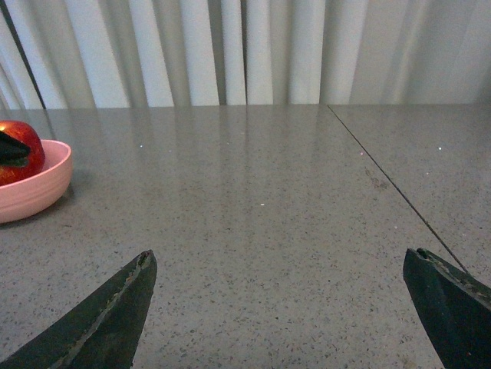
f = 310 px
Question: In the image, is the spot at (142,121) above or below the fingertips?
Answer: above

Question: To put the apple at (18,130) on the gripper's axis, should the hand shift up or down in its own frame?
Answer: down

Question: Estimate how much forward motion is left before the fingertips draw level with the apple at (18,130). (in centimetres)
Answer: 23.4 cm

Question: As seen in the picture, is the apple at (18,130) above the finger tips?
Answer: yes

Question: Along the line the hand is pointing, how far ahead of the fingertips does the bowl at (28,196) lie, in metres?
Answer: 0.174 m

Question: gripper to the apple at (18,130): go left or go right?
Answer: left

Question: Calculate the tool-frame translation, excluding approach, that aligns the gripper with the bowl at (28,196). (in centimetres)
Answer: left by 22.0 cm, down by 8.4 cm

